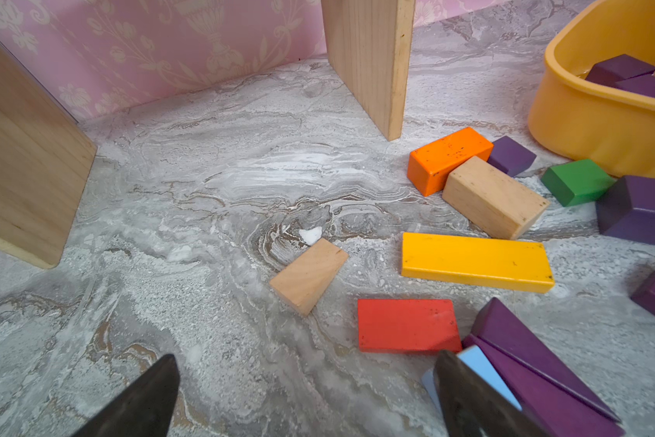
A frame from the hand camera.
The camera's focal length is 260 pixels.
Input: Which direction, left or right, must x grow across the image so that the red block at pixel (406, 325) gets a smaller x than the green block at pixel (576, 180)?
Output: right
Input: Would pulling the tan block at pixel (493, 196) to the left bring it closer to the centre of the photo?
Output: yes
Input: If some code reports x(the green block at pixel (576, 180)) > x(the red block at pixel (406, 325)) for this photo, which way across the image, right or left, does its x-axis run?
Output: right
